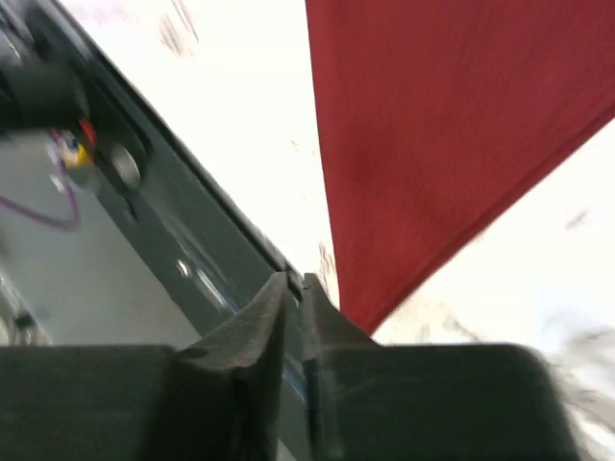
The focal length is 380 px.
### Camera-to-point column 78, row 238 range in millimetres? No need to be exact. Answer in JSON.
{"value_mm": 430}

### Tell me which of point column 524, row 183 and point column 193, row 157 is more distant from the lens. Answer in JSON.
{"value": "point column 193, row 157"}

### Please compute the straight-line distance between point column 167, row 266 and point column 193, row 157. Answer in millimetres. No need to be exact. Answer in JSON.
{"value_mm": 112}

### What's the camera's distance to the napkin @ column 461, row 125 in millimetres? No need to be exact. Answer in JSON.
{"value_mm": 170}

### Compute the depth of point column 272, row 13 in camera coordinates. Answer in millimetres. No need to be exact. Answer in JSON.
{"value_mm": 210}

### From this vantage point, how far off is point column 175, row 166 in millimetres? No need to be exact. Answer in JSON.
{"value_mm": 297}

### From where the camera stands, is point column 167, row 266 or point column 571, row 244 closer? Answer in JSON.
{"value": "point column 571, row 244"}

